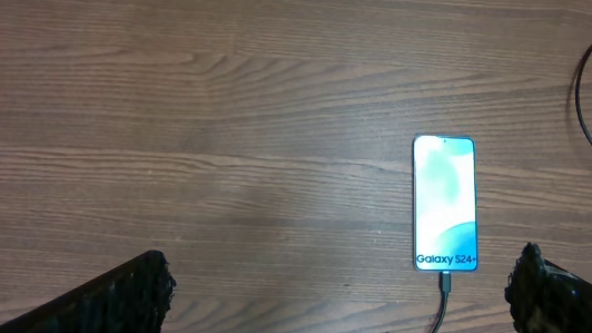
**Edge to edge, how wide is the phone at column 443, row 154? Use millimetres. Roughly is fine. Write numbers in words.**
Seventy-five millimetres

**What is the longest dimension of the phone at column 443, row 154? Use millimetres. Roughly is fine. Write numbers in words.**
One hundred fifty-eight millimetres

